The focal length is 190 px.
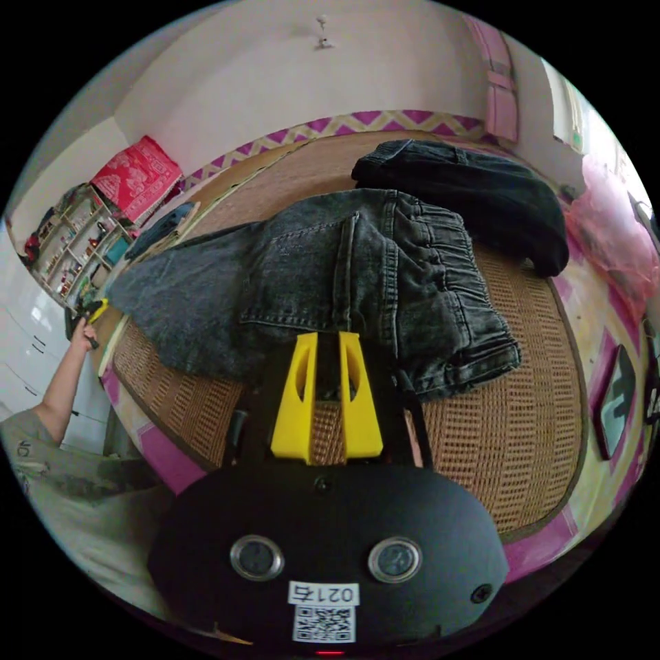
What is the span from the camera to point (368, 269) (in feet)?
0.640

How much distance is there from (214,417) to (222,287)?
8.83 inches

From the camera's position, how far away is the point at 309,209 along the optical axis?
26.8cm

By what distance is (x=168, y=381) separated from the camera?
0.260 metres

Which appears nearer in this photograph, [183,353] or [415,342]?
[415,342]

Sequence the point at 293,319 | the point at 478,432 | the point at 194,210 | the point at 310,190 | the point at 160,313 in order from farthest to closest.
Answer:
the point at 194,210, the point at 310,190, the point at 160,313, the point at 293,319, the point at 478,432

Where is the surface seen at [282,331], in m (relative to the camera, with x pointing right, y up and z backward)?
(-0.054, 0.005, -0.221)

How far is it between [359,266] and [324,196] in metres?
0.157

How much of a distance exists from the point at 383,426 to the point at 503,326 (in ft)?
0.571

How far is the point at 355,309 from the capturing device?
7.69 inches

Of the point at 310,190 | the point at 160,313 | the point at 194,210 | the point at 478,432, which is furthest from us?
the point at 194,210

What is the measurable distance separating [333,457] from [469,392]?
0.146 metres

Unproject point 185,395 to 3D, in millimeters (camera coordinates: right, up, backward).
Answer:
(-217, -89, -238)

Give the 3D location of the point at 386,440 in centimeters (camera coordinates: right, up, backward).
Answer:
(2.0, -3.7, -6.1)

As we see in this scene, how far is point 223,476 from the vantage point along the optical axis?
4.5 centimetres

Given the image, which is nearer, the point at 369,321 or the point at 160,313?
the point at 369,321

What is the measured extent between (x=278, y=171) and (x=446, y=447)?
1056 millimetres

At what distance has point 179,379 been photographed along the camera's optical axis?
0.256m

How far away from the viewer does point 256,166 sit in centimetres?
89.9

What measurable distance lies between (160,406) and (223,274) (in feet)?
0.871

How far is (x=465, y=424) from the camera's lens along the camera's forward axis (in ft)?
0.478

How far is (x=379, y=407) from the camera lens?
73 mm

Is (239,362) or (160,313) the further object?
(160,313)
